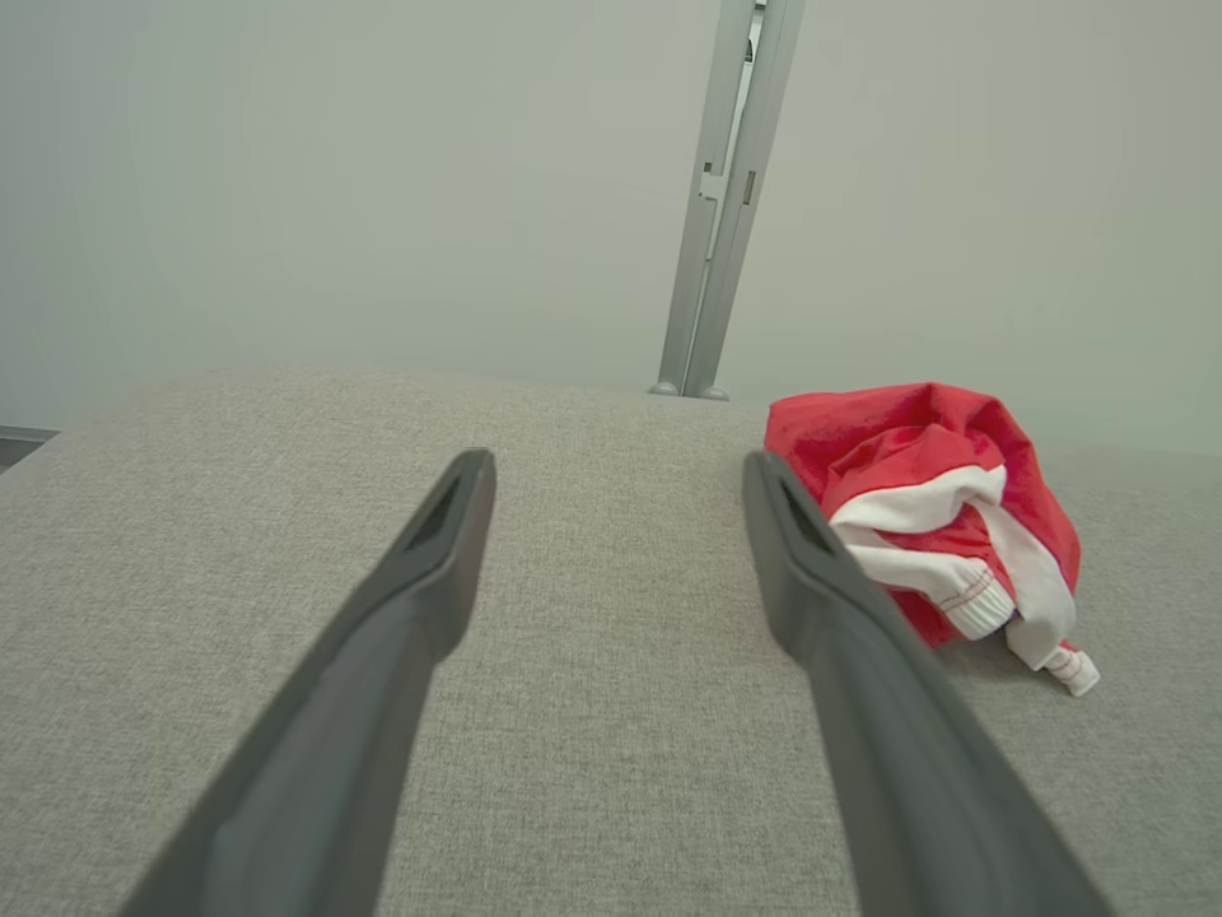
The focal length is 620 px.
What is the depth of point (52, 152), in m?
0.65
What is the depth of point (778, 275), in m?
0.72
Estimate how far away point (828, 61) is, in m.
0.62
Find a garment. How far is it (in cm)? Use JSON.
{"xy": [932, 498], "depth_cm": 21.2}
